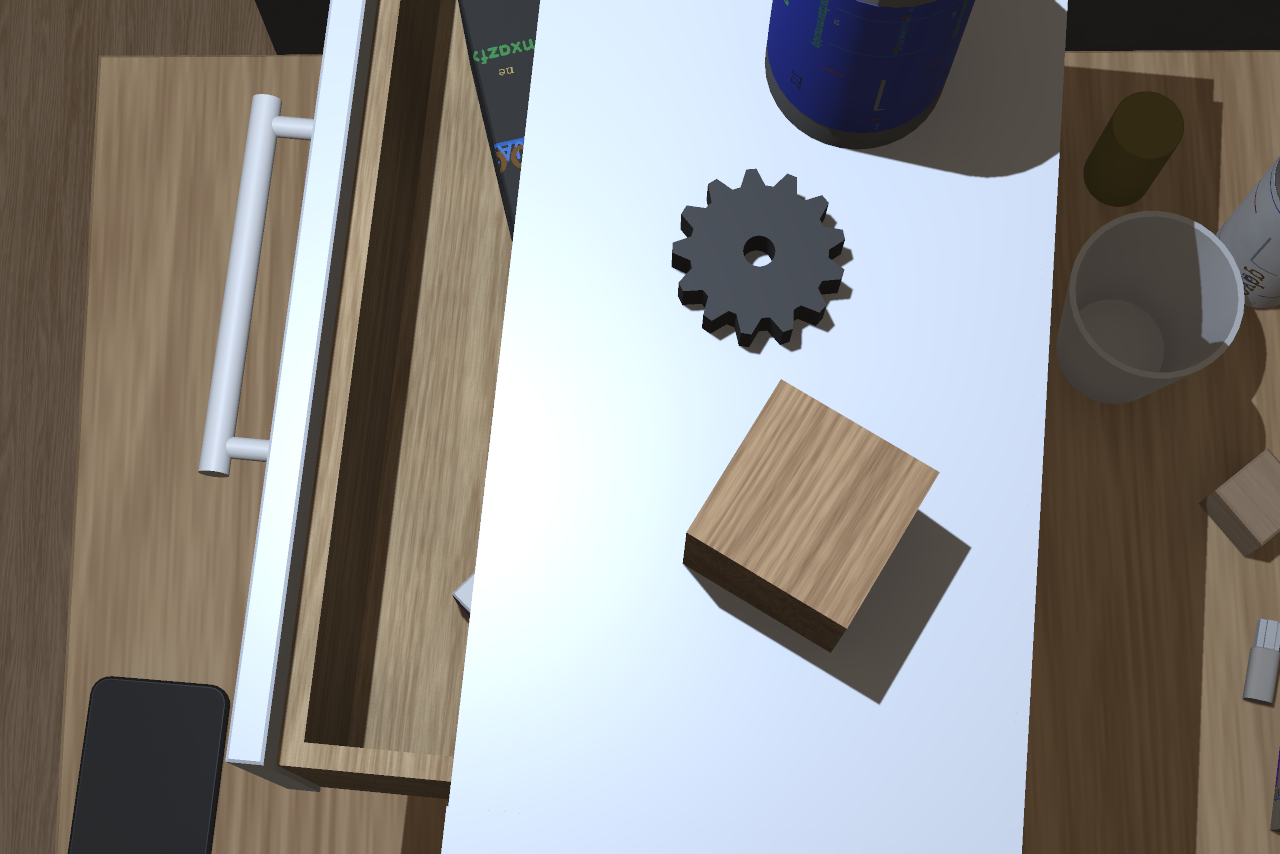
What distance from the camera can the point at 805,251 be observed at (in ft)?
2.241

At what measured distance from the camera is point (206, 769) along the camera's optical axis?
1103mm

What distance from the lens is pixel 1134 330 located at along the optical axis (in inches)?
45.72

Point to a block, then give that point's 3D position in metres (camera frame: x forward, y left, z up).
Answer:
(1248, 504), at (1.107, -0.310, -0.039)

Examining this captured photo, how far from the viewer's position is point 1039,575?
1135mm

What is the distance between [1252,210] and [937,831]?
533mm

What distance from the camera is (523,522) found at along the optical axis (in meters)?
0.678

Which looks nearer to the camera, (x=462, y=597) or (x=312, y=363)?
(x=312, y=363)

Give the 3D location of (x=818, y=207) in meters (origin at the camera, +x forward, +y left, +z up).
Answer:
(0.686, -0.056, 0.069)

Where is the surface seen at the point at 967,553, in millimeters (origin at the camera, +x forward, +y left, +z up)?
(676, -102, -39)

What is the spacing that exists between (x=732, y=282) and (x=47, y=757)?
1418 mm

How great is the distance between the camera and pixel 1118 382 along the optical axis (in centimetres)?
108.7

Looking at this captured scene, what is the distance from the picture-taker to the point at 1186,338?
112.7cm

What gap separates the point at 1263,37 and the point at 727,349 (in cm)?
129.1

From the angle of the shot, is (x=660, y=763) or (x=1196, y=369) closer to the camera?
(x=660, y=763)

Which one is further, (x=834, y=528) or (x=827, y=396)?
(x=827, y=396)

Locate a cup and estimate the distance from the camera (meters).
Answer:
(1147,306), 1.158 meters

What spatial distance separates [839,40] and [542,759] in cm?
23.2

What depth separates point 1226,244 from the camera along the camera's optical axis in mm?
1135
